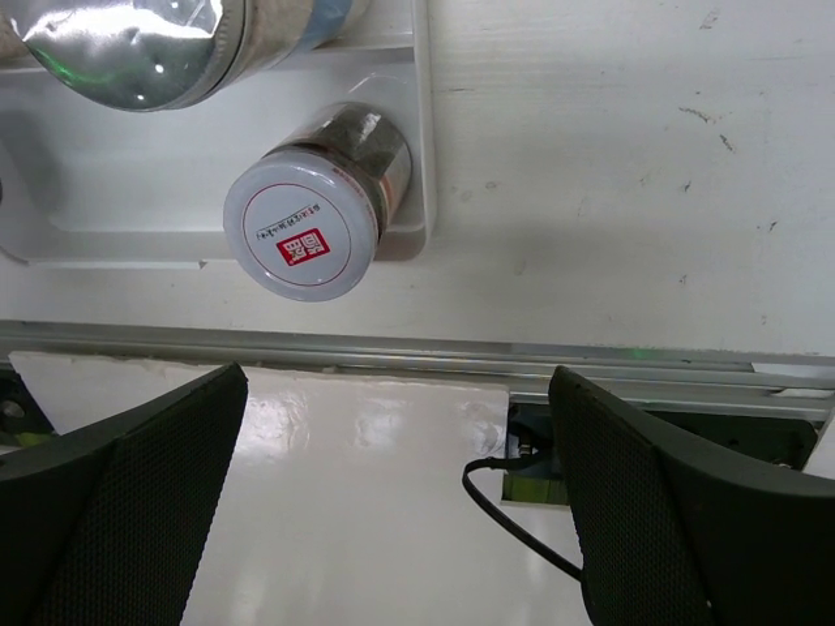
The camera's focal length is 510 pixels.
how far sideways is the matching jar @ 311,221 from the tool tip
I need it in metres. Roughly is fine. left by 0.03 m
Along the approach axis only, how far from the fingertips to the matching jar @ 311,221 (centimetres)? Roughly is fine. around 7 cm
